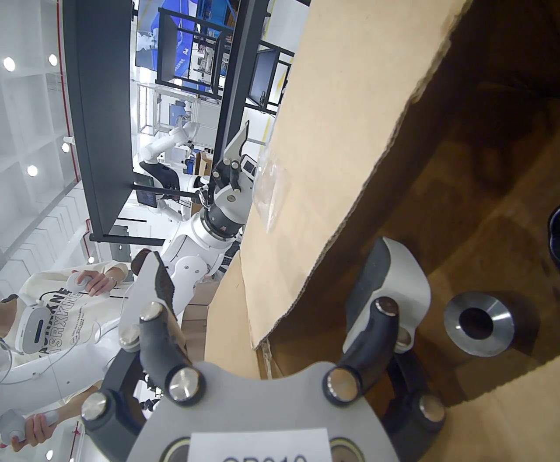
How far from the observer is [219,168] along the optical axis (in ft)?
0.879

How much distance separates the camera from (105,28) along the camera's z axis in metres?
0.421

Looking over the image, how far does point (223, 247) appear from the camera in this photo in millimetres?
336

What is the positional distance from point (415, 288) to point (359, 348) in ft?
0.102

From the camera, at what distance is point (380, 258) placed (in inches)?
3.37

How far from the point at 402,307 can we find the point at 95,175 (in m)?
0.665

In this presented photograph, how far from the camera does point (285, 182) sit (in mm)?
134

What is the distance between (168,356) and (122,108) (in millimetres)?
800

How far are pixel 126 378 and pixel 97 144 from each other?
0.622 metres

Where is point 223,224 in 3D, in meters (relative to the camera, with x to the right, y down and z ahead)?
(-0.074, -0.007, 0.307)

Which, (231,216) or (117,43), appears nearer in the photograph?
(231,216)

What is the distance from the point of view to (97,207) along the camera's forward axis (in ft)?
1.732

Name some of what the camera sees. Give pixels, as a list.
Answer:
- metal cylinder [477,324]

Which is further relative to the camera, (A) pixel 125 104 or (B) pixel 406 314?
(A) pixel 125 104

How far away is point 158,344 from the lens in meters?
0.068

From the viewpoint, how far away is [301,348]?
0.527 feet

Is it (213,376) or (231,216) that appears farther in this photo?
(231,216)

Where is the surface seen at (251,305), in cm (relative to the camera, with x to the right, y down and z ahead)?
(-1.8, 6.1, 16.8)
